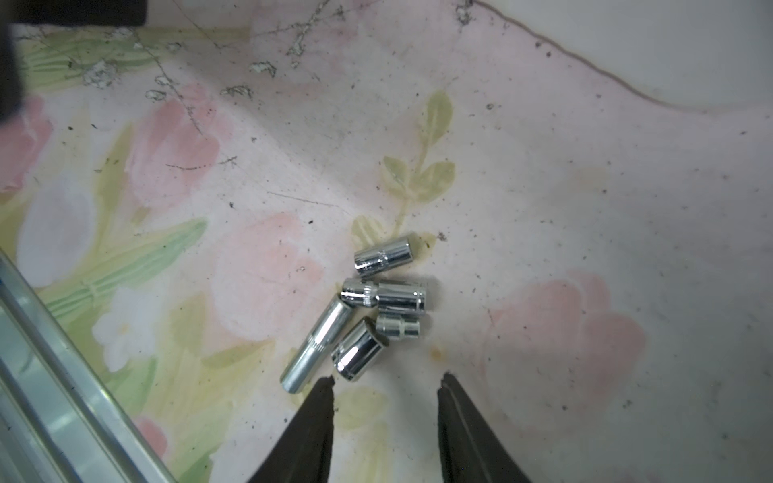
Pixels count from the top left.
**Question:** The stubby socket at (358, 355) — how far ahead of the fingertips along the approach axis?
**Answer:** 1.9 cm forward.

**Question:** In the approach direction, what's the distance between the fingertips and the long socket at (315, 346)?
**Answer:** Looks like 2.6 cm.

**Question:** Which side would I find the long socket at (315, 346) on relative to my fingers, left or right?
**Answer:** Hmm, left.

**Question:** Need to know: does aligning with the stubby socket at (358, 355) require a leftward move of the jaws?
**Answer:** yes

